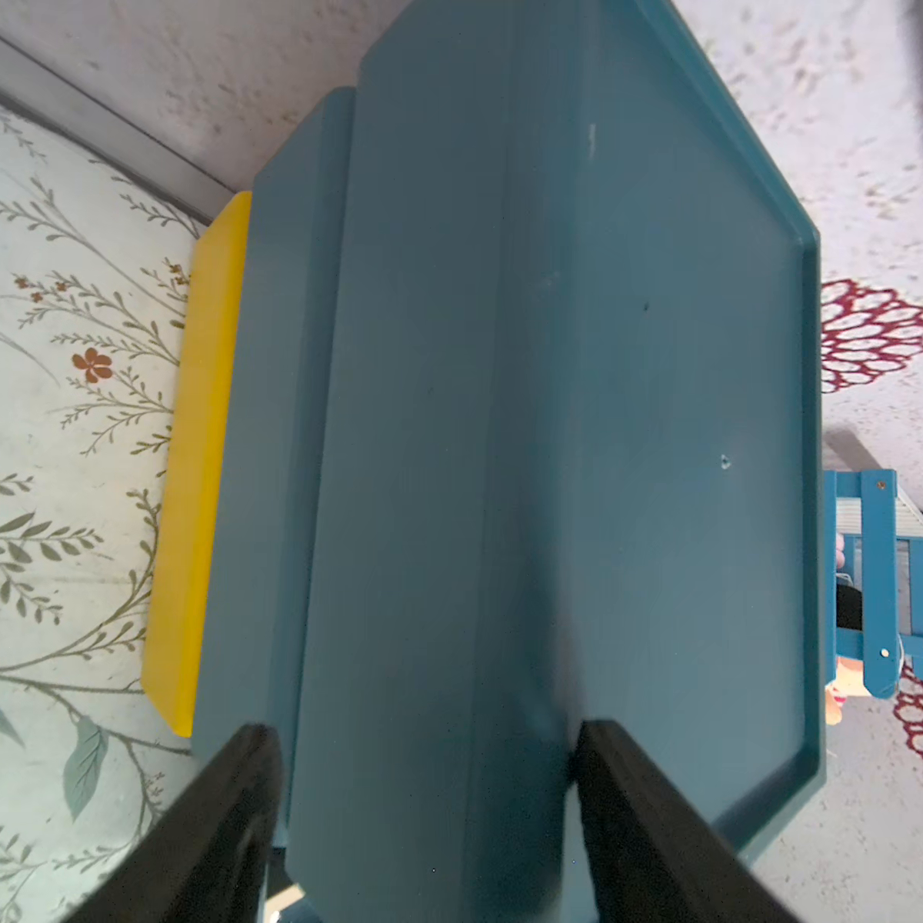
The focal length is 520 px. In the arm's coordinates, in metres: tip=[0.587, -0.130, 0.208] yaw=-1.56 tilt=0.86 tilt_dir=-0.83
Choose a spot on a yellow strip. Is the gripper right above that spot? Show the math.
Yellow strip: at (211, 318)
Spot straight below the gripper: (441, 749)
Gap right in the picture ≈ 0.000 m
Gap up in the picture ≈ 0.110 m
Picture right, in the arm's axes = (cos(yaw), sin(yaw)) = (cos(-1.56), sin(-1.56)) = (0.011, -1.000)
Picture up, in the arm's axes = (-sin(yaw), cos(yaw)) = (1.000, 0.011)
Move = gap right × picture right + gap up × picture up = 0.000 × (0.011, -1.000) + 0.110 × (1.000, 0.011) = (0.110, 0.001) m
Goal = tip + move = (0.587, -0.130) + (0.110, 0.001) = (0.697, -0.129) m
Length of the move = √(0.110² + 0.001²) = 0.110 m
Lined up (within 0.02 m)? 0.110 ≥ 0.02, so no
